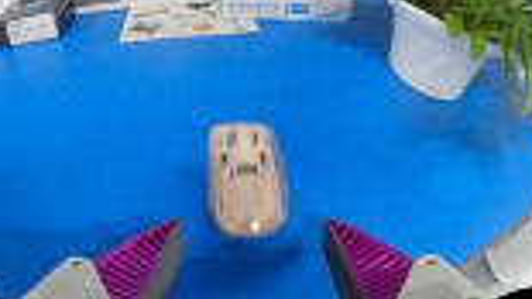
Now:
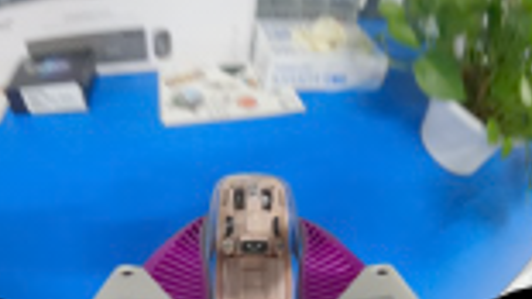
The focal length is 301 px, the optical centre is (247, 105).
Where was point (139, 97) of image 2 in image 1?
[108, 29]
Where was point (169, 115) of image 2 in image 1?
[127, 36]
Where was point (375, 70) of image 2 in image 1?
[340, 2]
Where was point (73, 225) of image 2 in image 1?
[20, 116]
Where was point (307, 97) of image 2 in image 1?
[266, 25]
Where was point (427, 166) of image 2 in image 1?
[393, 86]
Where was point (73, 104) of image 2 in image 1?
[47, 32]
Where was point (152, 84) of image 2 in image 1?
[121, 18]
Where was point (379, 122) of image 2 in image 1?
[341, 46]
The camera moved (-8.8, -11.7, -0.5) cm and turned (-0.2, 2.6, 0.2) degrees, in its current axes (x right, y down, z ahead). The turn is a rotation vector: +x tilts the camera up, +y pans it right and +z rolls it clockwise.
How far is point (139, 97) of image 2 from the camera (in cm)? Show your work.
In image 1: (108, 29)
Lens distortion: too large to triangulate
Depth ≈ 44.0 cm
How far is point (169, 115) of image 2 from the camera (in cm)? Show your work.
In image 1: (127, 36)
Lens distortion: too large to triangulate
Depth ≈ 41.5 cm
